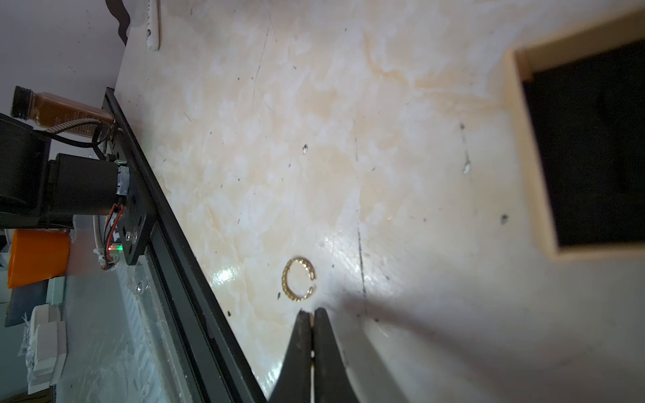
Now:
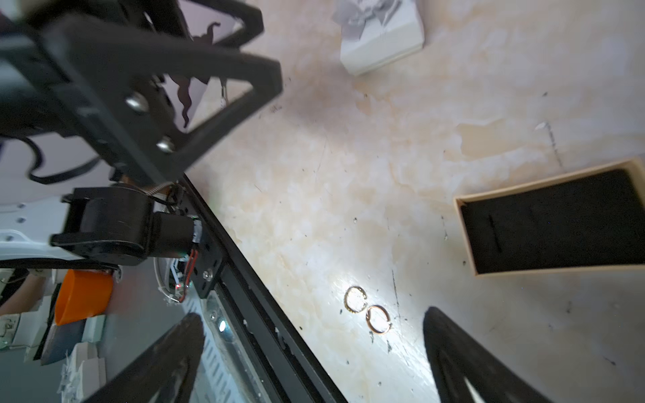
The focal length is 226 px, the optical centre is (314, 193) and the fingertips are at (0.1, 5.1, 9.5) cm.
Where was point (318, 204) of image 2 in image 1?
[255, 129]
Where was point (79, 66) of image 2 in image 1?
out of view
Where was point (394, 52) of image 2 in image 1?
out of view
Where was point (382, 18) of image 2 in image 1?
out of view
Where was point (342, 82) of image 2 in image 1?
out of view
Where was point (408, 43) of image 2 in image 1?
out of view
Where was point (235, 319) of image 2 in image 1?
[163, 293]
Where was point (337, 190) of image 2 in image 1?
[282, 103]
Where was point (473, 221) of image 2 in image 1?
[553, 115]
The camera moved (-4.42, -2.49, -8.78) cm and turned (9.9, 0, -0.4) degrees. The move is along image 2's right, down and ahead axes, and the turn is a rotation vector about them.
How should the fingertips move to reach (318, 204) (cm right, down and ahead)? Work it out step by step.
Same point in image 1: (255, 129)
Lens distortion: small
With the camera's turn undone = (255, 129) rotated by (-9.9, 0, 0.4) degrees = (257, 169)
Shift in x = 257 - 318 = -61 px
Pixels from centre = 257 - 314 = -57 px
Depth = (focal length * move right - pixels from centre * move ahead) / shift = (226 * (-4.42) - (-57) * (-8.78)) / (-61) = (-998.92 - 500.46) / (-61) = -1499.38 / (-61) = 24.6 cm
Right of the camera = (x - centre x) * depth / focal length = (318 - 314) * 24.6 / 226 = 0.4 cm
Down from the camera = (y - centre y) * depth / focal length = (204 - 193) * 24.6 / 226 = 1.2 cm
From the fingertips = (right, down, depth) - fingertips = (0.4, 1.2, 24.6) - (0.1, 5.1, 9.5) = (0.3, -3.9, 15.1) cm
If I closed now, would that point be between the fingertips? no
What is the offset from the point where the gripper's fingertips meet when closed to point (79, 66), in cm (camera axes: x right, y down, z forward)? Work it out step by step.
Same point in image 1: out of view, so can't triangulate
Depth by eye ≈ 7.8 cm
Right of the camera ≈ -8.2 cm
Down from the camera ≈ -4.1 cm
From the fingertips = (right, down, depth) - fingertips = (-8.2, -4.1, 7.8) - (0.1, 5.1, 9.5) = (-8.3, -9.2, -1.7) cm
If I closed now, would that point be between the fingertips? no
